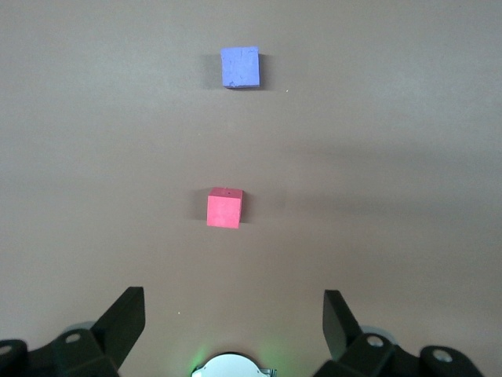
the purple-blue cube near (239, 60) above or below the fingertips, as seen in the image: above
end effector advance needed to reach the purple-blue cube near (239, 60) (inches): 13.9
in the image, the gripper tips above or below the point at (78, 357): above
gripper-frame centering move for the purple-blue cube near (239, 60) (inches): left 0.5, up 9.7
